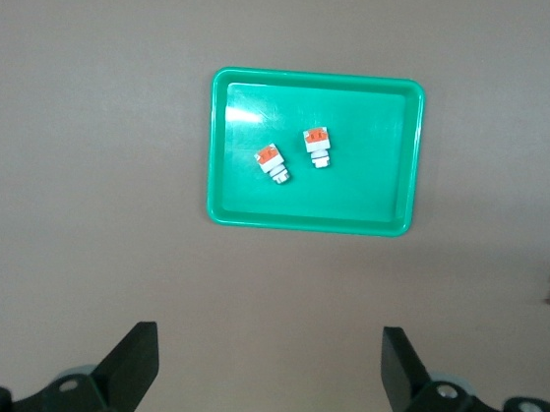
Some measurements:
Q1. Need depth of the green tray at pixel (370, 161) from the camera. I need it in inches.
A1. 24.9 in

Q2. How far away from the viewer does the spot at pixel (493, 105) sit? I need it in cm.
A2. 60.9 cm

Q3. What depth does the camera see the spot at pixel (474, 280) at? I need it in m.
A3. 0.654 m

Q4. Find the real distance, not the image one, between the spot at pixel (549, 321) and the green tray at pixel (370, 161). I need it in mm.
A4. 439 mm

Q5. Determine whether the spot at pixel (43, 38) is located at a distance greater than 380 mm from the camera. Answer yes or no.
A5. Yes

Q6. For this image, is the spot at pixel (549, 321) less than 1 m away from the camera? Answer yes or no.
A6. Yes

